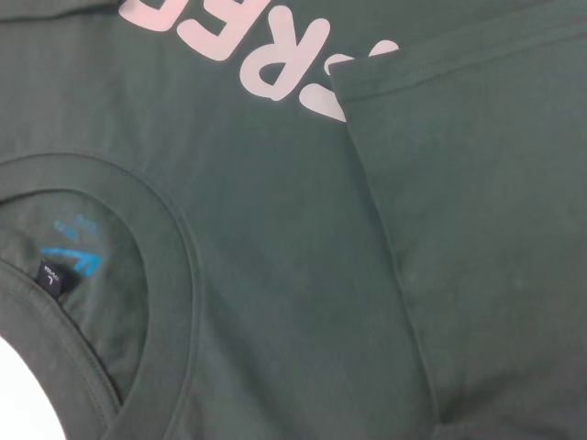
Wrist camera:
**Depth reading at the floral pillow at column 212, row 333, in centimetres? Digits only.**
Not in view.

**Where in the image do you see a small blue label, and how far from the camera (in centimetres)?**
column 90, row 262, 26.6 centimeters

